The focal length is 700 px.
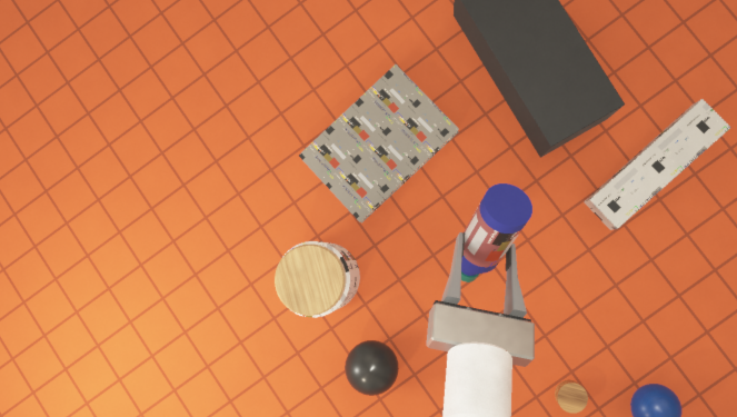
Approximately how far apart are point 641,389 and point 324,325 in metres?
0.395

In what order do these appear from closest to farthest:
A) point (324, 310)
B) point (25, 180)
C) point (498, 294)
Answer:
point (324, 310) < point (498, 294) < point (25, 180)

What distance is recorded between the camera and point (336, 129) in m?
0.904

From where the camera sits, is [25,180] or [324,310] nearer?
[324,310]

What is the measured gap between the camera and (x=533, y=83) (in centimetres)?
81.1

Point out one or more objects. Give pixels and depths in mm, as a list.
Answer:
- ball (656, 408): 808 mm
- box (657, 165): 843 mm
- jar (317, 278): 792 mm

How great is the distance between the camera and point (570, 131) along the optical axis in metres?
0.803

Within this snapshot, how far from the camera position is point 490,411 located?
2.087 feet

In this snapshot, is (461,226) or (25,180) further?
(25,180)

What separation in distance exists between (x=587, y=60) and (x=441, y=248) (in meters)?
0.291

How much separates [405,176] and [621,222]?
270mm

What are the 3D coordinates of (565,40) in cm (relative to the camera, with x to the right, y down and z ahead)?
(23.0, -19.6, 81.1)

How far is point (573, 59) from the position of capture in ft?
2.651

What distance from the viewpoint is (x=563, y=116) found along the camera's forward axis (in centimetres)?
80.5

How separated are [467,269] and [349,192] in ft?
0.643

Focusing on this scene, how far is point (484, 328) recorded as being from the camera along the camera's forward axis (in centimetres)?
69.9

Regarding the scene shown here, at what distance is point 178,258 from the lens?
937 millimetres

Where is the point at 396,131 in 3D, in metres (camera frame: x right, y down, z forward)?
(0.036, -0.099, 0.895)
